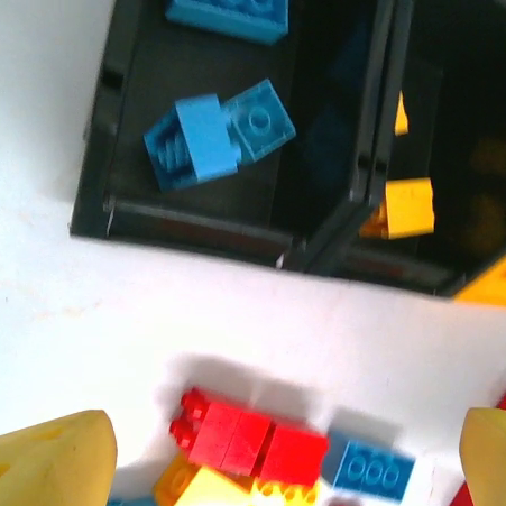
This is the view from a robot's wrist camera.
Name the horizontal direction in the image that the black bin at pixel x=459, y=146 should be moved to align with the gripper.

Left

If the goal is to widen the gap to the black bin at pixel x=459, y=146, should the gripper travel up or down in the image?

Down

